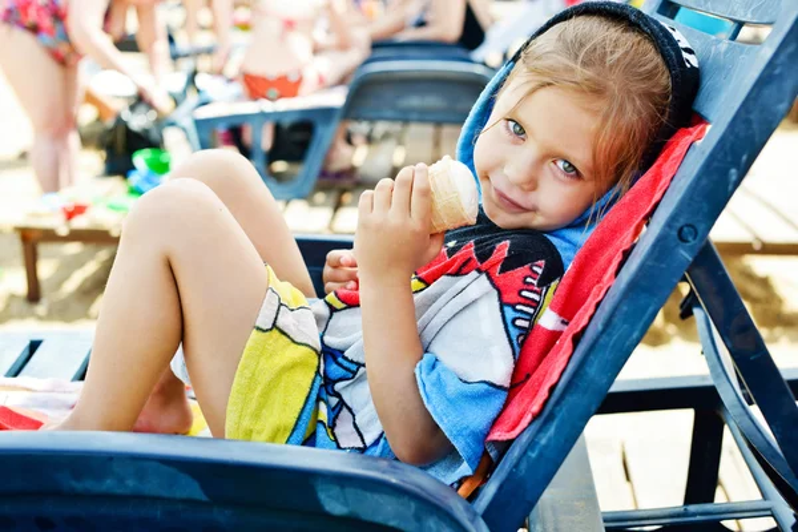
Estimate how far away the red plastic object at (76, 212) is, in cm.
363.7
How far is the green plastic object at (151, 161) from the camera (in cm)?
403.1
